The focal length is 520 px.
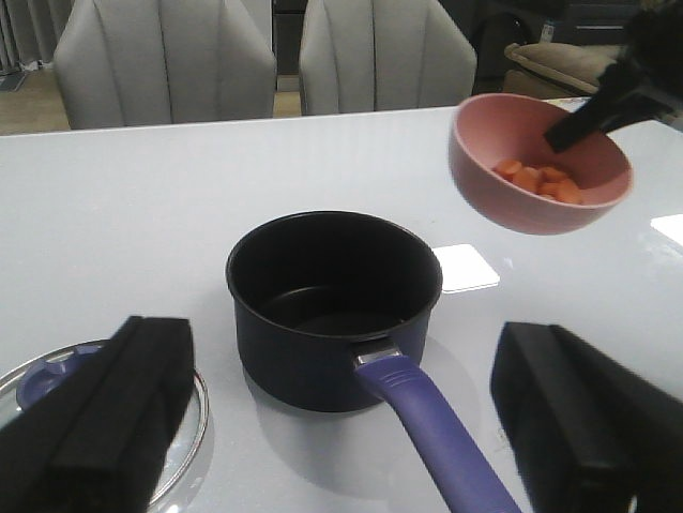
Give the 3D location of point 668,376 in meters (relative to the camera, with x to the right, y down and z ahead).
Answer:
(0.279, 0.102, 0.456)

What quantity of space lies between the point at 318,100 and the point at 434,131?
0.47 m

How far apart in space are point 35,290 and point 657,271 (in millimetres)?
646

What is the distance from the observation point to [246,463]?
0.37 metres

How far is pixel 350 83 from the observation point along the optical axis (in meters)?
1.37

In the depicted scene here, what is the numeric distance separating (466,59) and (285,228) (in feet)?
3.45

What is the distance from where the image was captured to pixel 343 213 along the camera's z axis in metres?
0.48

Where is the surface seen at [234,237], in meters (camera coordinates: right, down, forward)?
(-0.122, -0.022, 0.599)

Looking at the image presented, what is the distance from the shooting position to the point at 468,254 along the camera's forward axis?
0.59 metres

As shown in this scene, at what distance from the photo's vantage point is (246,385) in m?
0.43

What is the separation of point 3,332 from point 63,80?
0.84 metres

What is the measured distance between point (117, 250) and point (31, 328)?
0.13 m

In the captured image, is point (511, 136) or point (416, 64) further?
point (416, 64)

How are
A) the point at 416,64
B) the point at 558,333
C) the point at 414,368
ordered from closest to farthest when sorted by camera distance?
the point at 558,333
the point at 414,368
the point at 416,64

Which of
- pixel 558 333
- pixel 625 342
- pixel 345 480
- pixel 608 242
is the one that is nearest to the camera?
pixel 558 333

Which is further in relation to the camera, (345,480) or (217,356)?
(217,356)

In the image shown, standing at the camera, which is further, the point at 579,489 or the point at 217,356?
the point at 217,356

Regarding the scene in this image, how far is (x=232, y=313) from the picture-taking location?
1.625 feet

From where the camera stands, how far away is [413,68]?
4.565 ft

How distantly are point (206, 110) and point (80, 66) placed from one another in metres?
0.29

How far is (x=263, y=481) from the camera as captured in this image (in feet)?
1.19

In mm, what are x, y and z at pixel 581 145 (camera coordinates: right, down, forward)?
(184, -85, 401)

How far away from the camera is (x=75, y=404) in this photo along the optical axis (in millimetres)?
83
